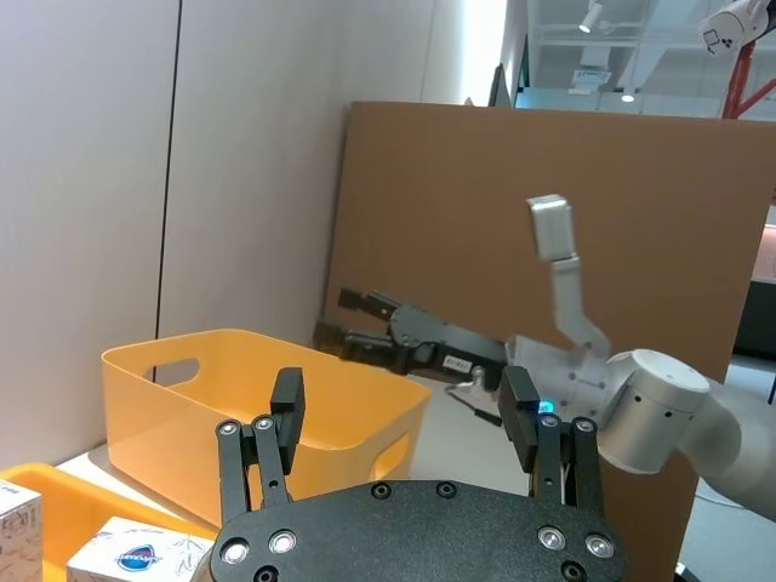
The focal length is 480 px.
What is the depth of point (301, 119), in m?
0.79
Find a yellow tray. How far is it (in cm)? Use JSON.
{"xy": [76, 508], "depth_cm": 33.4}
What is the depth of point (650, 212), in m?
0.77
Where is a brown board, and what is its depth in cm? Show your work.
Pixel: (669, 194)
Endpoints: (340, 196), (756, 253)
Size in pixels = sqrt((756 - 340)^2 + (253 - 196)^2) = 420 px
Real size ≈ 71.2 cm
Depth = focal length * real size / size in pixels = 480 * 71.2 / 420 = 81.4 cm
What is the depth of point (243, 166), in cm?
67.3
